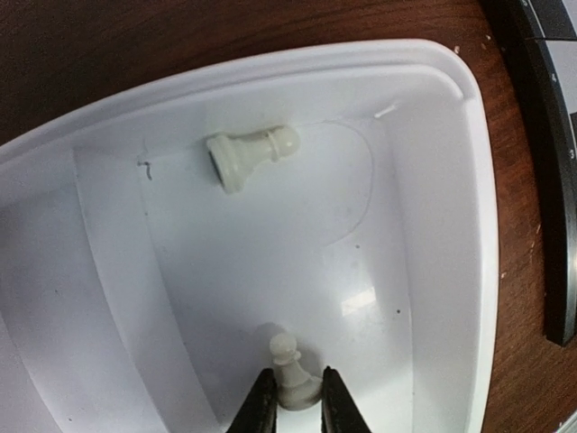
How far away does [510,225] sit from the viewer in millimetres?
103

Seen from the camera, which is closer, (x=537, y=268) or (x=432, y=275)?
(x=432, y=275)

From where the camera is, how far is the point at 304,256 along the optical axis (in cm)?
9.0

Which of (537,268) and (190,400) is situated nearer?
(190,400)

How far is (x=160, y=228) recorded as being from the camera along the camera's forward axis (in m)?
0.084

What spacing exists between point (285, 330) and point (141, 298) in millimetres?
46

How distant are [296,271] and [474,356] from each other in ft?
0.183

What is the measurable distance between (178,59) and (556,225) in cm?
15.7

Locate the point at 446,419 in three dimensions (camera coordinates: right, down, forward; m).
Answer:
(0.049, 0.063, 0.077)

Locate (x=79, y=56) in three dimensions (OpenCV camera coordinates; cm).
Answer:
(-7.5, -5.8, 7.5)

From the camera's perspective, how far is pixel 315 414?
100 millimetres

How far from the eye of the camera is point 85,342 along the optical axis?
0.085 m

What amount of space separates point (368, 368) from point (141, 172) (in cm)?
10.0

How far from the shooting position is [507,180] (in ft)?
0.330

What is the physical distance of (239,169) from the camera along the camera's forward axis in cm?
7.4

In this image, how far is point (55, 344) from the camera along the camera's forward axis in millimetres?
84
